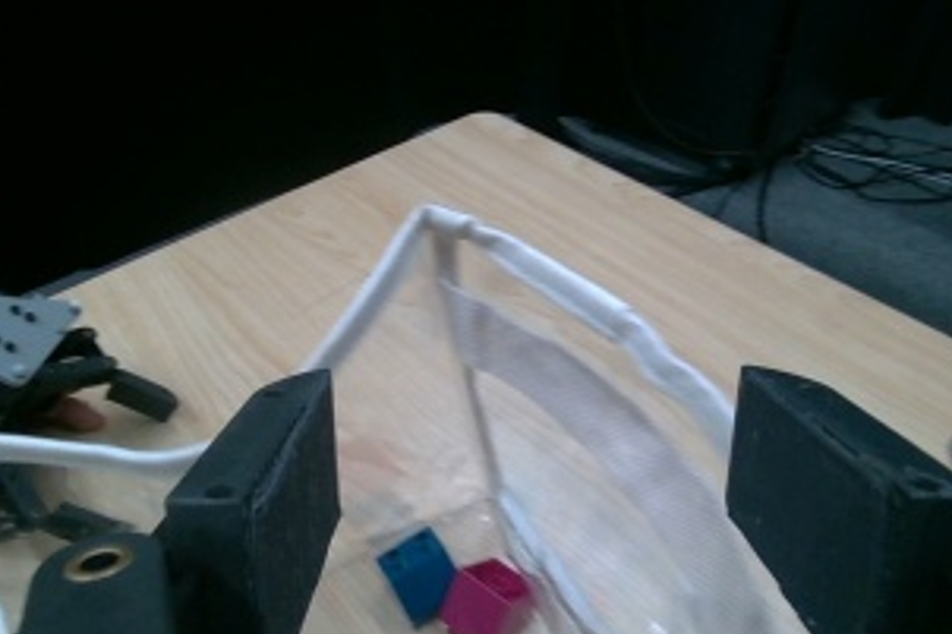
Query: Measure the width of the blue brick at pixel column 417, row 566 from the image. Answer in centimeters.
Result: 2.9 cm
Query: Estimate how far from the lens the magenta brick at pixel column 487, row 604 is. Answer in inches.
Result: 12.2 in
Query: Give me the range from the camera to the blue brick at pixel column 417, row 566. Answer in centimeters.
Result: 32.5 cm
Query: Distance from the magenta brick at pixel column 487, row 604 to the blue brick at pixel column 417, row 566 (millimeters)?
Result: 38 mm
